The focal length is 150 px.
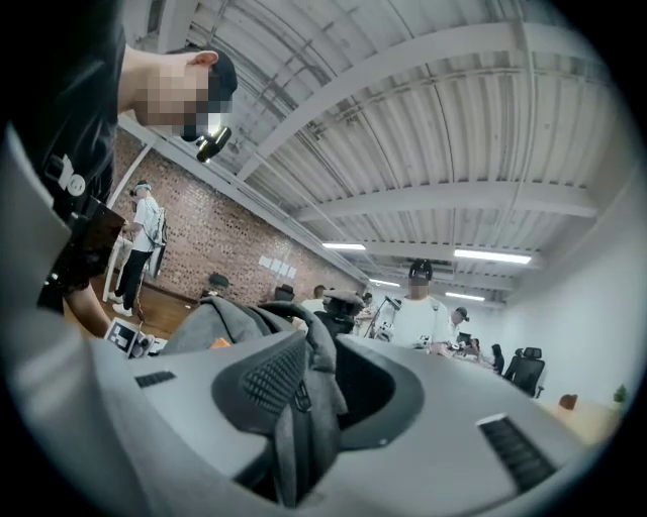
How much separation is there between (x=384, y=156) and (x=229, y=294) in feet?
12.536

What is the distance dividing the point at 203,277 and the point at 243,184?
2036 mm

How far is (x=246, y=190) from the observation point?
293.9 cm

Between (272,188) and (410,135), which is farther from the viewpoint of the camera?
(272,188)

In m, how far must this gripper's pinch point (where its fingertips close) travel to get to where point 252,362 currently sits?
0.048

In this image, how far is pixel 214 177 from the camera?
8.431ft

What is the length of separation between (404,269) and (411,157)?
10.054 ft

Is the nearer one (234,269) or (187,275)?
(187,275)

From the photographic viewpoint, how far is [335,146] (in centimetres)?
174.0

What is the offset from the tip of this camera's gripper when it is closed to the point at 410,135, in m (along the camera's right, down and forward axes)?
(0.947, -1.331, 1.129)

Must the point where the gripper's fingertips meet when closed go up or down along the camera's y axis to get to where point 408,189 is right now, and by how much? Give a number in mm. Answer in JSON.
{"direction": "up", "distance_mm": 984}

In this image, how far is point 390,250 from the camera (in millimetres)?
3484

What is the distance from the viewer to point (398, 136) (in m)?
1.307

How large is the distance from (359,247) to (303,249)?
191.1 cm

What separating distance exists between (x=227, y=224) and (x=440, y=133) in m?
3.793

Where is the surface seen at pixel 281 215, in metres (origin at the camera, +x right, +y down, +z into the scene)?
(-0.990, -0.978, 3.567)

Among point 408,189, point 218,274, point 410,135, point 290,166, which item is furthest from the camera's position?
point 218,274

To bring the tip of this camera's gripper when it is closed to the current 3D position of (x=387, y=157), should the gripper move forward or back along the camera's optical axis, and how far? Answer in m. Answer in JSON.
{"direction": "forward", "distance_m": 1.501}

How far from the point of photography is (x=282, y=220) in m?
3.731

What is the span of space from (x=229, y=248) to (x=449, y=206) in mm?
3914

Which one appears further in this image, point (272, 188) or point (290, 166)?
point (272, 188)

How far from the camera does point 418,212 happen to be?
2.273 meters

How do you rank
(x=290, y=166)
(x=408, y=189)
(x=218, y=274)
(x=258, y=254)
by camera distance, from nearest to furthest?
(x=408, y=189) → (x=290, y=166) → (x=218, y=274) → (x=258, y=254)

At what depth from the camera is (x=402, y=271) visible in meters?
3.946

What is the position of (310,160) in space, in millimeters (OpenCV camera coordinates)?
(-175, -1454, 2087)

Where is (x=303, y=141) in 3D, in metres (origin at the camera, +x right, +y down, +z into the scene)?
(-0.253, -1.556, 1.788)

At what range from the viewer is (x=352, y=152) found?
1.748m
